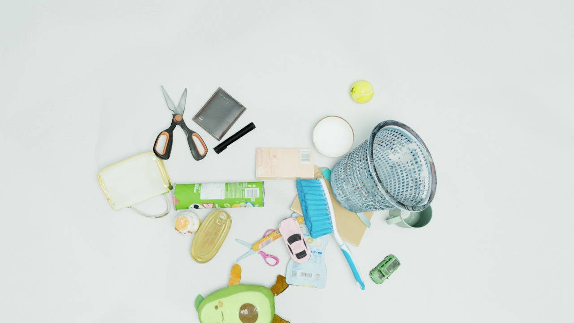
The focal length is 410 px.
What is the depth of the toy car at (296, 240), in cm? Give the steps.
Edge pixels: (285, 218), (304, 262)
Physical size across the line of sight ≈ 12.2 cm
Size in the image = √((304 - 285)² + (262 - 218)²) = 48 px
Distance = focal length · physical size / size in the image = 410 · 12.2 / 48 = 104.2 cm
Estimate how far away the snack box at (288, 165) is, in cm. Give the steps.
Edge pixels: (255, 164), (313, 164)
Physical size across the line of sight ≈ 15.9 cm
Size in the image = 313 - 255 = 58 px
Distance = focal length · physical size / size in the image = 410 · 15.9 / 58 = 112.4 cm
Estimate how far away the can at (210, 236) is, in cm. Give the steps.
Edge pixels: (224, 210), (197, 262)
Physical size across the line of sight ≈ 15.4 cm
Size in the image = √((224 - 197)² + (262 - 210)²) = 59 px
Distance = focal length · physical size / size in the image = 410 · 15.4 / 59 = 107.0 cm
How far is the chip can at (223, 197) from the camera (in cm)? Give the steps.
Edge pixels: (172, 197), (264, 193)
Physical size across the line of sight ≈ 24.1 cm
Size in the image = √((264 - 172)² + (197 - 193)²) = 92 px
Distance = focal length · physical size / size in the image = 410 · 24.1 / 92 = 107.4 cm
